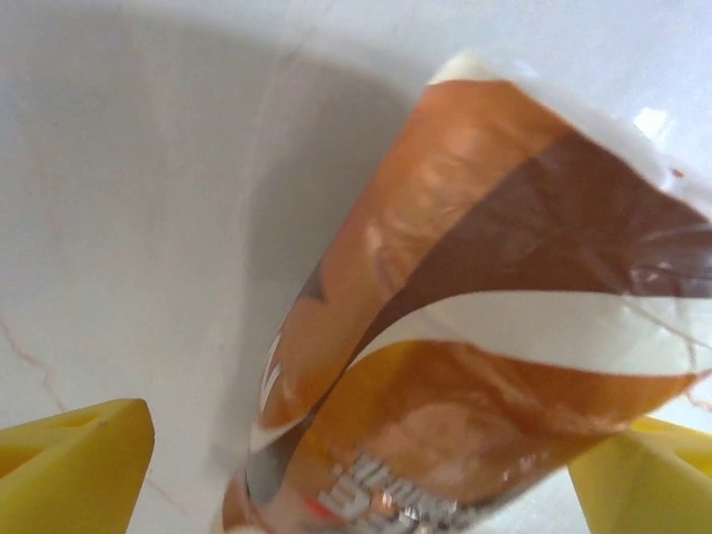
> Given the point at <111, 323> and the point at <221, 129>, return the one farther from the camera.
The point at <111, 323>, by depth.
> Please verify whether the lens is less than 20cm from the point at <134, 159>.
Yes
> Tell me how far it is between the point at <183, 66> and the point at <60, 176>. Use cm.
That's roughly 4.9cm.
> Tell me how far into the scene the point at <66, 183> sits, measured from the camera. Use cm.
Estimated at 12.1cm.
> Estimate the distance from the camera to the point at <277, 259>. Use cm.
The camera is 12.0cm from the point at <277, 259>.
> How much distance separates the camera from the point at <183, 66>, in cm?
Roughly 10.4cm from the viewpoint.
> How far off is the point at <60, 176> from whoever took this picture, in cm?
Around 12.0cm.
